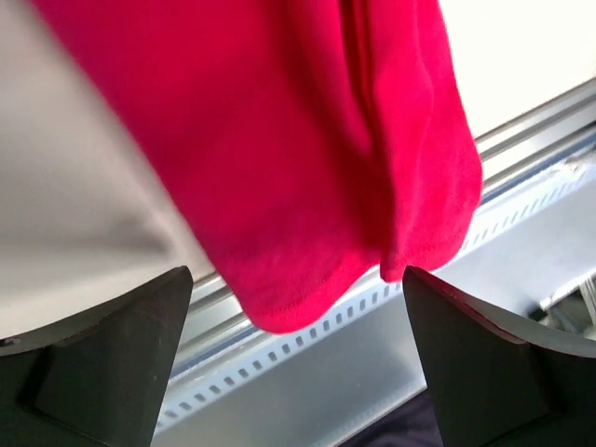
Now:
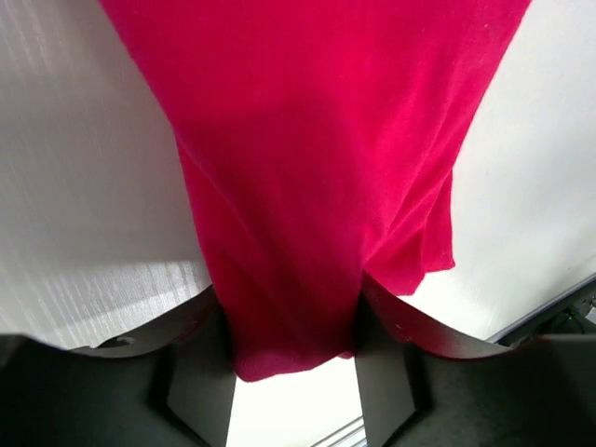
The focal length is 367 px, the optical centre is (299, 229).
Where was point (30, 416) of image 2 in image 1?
on the gripper
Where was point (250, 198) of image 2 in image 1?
moved
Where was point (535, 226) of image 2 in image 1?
out of view
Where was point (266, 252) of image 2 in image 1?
moved
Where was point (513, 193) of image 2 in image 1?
out of view
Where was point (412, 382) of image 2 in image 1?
on the gripper
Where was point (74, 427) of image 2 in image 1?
on the gripper
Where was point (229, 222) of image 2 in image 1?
moved
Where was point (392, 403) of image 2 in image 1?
on the gripper
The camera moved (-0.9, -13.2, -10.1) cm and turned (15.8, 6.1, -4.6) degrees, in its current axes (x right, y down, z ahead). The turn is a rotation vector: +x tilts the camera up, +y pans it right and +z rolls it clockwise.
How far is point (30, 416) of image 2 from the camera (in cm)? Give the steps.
Same point in image 1: it moves with the camera, so can't triangulate
Depth by eye ≈ 3.7 cm
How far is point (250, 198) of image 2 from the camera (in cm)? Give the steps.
Same point in image 1: it moved, so can't triangulate
Depth by eye ≈ 10.0 cm
